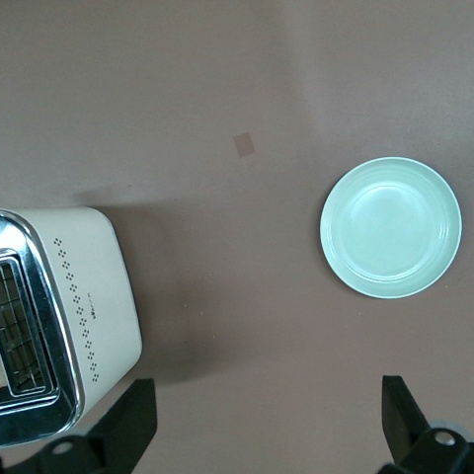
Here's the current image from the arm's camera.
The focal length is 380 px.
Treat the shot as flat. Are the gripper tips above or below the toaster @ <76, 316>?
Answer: Below
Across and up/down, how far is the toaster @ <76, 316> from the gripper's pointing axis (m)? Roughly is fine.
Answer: Left 0.23 metres, then down 0.04 metres
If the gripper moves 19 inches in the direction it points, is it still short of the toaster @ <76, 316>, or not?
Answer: No
